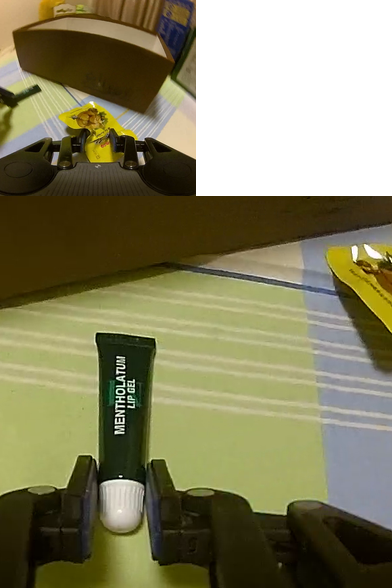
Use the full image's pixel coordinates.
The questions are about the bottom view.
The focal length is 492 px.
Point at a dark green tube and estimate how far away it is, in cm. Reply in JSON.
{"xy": [124, 407], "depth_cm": 15.9}
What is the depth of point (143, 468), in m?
0.16
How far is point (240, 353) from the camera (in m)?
0.20
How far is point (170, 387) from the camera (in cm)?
19.1
